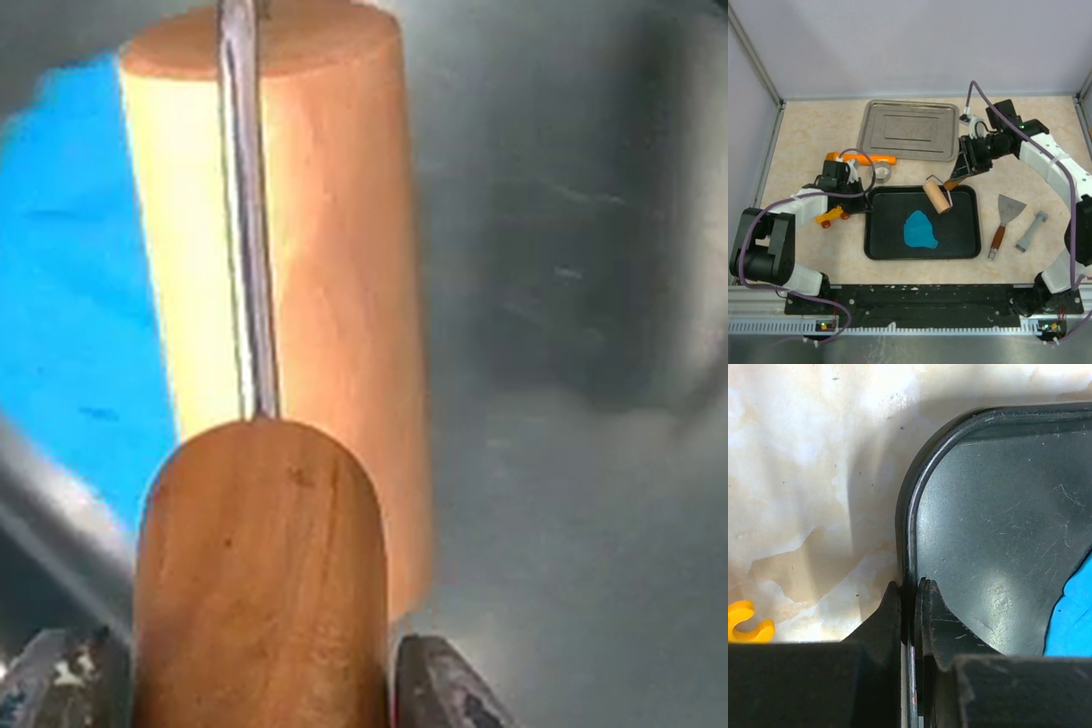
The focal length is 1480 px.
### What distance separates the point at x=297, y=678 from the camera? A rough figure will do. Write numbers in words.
thirteen centimetres

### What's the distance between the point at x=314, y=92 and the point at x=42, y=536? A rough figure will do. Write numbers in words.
twenty-two centimetres

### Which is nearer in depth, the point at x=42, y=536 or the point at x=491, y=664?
the point at x=491, y=664

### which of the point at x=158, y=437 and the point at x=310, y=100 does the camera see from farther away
the point at x=158, y=437

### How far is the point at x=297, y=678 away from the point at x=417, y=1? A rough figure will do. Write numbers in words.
eighteen centimetres

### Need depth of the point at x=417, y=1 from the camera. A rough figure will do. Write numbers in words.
twenty-eight centimetres

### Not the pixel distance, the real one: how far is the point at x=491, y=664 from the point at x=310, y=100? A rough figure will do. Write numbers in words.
sixteen centimetres

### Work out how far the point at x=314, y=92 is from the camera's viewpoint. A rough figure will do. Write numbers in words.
nineteen centimetres

